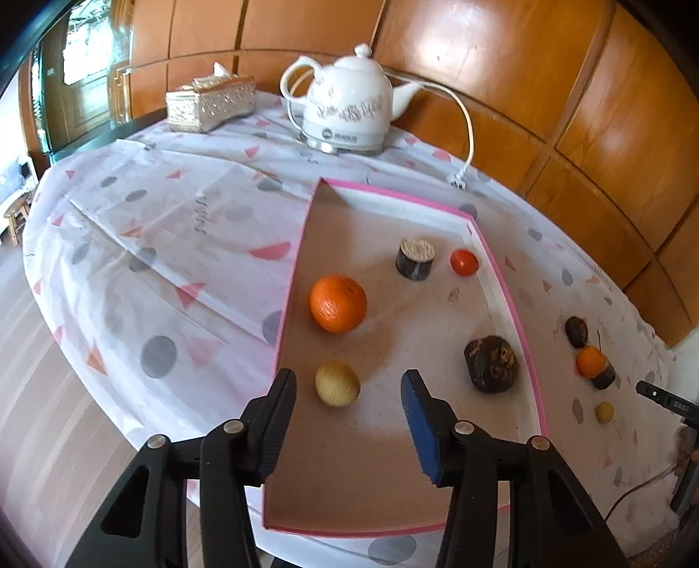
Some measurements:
Q: What is wider in real life, the dark lumpy fruit at (491, 364) or the pale yellow fruit at (337, 384)?
[A] the dark lumpy fruit
[B] the pale yellow fruit
A: [A]
Q: With the small red fruit at (464, 261) as the fixed target, is the white electric kettle at (350, 105) moved down or up in the image?
[A] down
[B] up
A: [A]
Q: To get to the dark lumpy fruit at (491, 364), which way along the depth axis does the tissue box at (210, 102) move, closer to the camera or farther from it?
[A] closer
[B] farther
A: [A]
